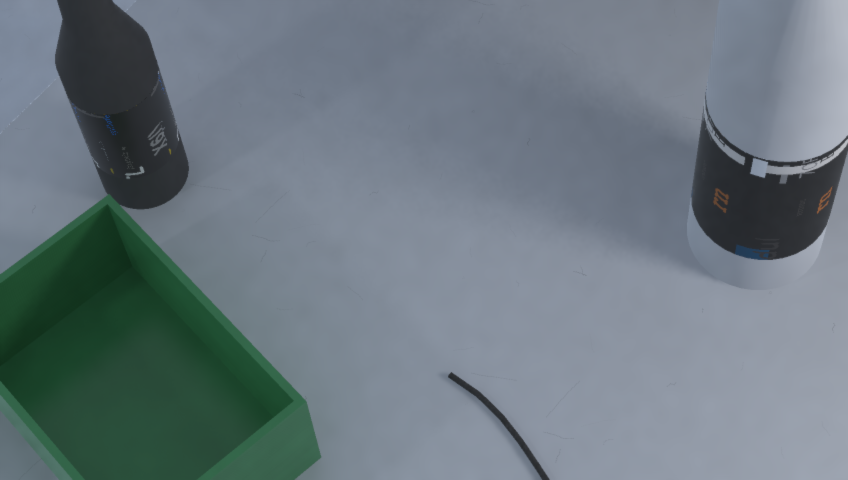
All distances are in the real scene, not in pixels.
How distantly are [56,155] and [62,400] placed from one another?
0.618ft

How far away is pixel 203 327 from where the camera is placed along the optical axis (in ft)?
3.71

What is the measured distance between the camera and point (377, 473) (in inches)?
43.91

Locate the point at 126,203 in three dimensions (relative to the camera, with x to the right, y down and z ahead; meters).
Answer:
(-0.200, -0.025, 1.215)

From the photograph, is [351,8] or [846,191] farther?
[351,8]

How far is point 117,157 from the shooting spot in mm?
1163

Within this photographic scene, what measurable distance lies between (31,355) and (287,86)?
25.9 cm

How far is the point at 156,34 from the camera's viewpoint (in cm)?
129.1

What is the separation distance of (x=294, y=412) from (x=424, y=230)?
7.83 inches

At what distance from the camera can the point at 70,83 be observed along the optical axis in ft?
3.62

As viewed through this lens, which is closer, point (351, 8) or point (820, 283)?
point (820, 283)

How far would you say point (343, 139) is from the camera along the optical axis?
1238 millimetres

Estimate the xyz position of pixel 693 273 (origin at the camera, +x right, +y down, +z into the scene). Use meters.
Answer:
(0.175, 0.022, 1.172)

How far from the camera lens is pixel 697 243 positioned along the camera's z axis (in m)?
1.16

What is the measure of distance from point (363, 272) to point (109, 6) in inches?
9.70

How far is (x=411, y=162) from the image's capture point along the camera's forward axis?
122.6 centimetres

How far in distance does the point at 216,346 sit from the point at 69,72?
19.3cm

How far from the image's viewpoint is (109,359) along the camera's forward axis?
45.71 inches

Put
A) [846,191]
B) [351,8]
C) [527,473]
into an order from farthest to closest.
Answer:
[351,8] → [846,191] → [527,473]

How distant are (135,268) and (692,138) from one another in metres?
0.38

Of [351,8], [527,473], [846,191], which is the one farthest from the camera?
[351,8]

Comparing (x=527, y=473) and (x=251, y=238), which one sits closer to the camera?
(x=527, y=473)

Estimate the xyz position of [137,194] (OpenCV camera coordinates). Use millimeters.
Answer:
(-190, -30, 1202)
